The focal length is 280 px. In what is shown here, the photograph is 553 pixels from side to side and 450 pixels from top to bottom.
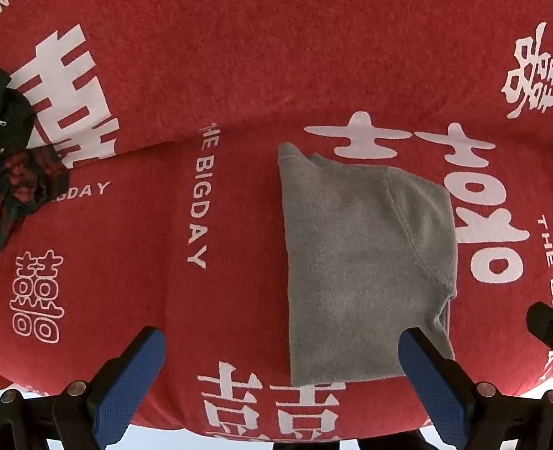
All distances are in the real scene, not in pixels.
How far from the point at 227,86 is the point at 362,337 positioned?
387 mm

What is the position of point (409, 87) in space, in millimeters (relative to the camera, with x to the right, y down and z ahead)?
(208, -222, 378)

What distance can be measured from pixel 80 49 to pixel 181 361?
51.3 cm

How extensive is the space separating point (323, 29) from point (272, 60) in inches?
3.34

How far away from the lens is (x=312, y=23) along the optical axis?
30.4 cm

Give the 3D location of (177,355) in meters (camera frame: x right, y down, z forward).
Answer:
(-0.149, 0.192, 0.372)

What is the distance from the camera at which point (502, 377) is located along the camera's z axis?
11.96 inches

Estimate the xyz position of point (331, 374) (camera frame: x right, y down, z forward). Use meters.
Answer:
(0.064, 0.174, 0.296)

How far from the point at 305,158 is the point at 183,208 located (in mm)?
217

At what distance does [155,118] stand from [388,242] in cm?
40.7

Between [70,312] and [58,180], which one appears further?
[58,180]

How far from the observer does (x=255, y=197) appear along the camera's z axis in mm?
434

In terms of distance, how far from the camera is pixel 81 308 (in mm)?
386

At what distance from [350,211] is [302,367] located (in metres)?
0.200

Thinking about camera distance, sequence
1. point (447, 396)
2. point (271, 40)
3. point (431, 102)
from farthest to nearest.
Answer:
point (431, 102) → point (271, 40) → point (447, 396)

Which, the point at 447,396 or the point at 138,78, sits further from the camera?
the point at 138,78

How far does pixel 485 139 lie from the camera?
44.8cm

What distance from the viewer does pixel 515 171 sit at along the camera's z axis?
422 millimetres

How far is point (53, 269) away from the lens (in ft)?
1.335

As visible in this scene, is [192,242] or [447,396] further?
[192,242]

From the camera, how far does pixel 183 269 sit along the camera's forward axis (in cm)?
41.4

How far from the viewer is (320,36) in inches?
12.55

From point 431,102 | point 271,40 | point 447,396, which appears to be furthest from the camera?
point 431,102
